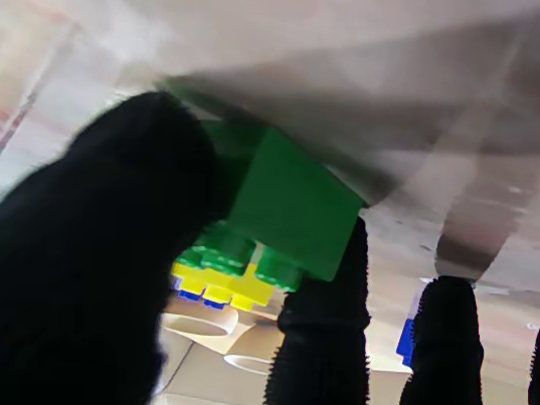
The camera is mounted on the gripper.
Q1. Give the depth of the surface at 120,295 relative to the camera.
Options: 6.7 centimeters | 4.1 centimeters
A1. 6.7 centimeters

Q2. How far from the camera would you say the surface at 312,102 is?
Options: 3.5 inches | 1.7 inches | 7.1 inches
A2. 3.5 inches

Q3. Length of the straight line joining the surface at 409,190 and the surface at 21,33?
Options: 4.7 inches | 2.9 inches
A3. 2.9 inches

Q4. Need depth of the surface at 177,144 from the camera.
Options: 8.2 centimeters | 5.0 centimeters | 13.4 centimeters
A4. 8.2 centimeters

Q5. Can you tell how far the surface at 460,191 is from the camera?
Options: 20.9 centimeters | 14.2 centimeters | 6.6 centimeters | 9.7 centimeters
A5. 9.7 centimeters

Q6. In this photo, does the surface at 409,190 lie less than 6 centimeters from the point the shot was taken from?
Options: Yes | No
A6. No

